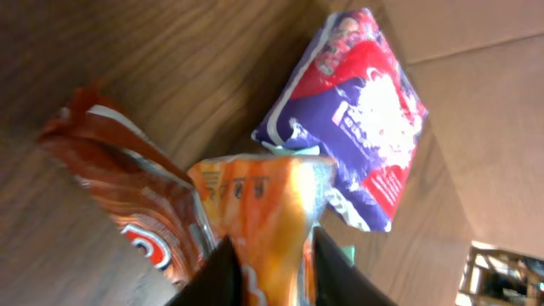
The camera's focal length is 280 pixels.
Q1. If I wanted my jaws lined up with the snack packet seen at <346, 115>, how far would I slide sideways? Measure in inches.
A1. To be in line with the snack packet seen at <346, 115>, the fingertips should slide 1.9 inches to the right.

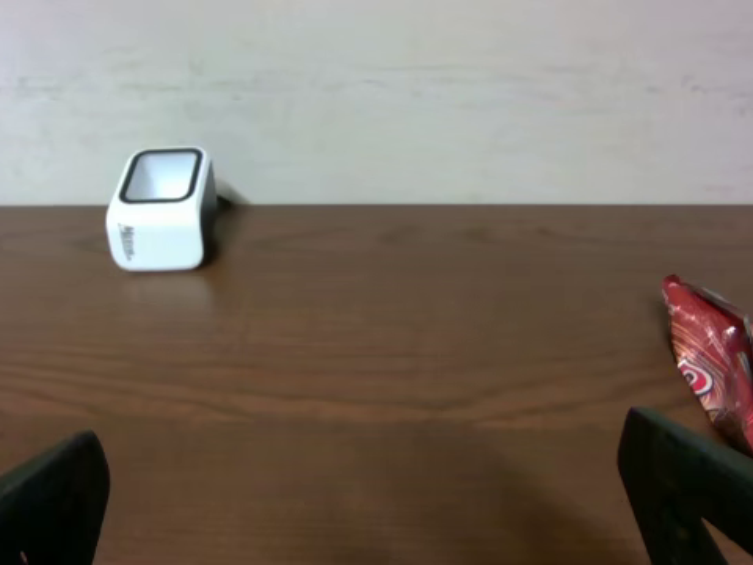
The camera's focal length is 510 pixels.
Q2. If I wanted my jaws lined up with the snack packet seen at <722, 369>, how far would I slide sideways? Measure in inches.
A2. To be in line with the snack packet seen at <722, 369>, the fingertips should slide 9.5 inches to the right.

